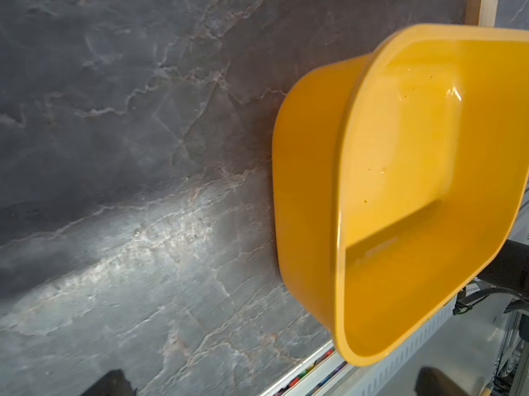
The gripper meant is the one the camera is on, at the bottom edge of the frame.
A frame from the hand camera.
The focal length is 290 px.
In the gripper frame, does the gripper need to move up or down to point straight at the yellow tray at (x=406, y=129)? up
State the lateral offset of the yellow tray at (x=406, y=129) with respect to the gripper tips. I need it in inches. right by 4.5 in
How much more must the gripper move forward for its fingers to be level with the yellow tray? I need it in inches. 7.2 in
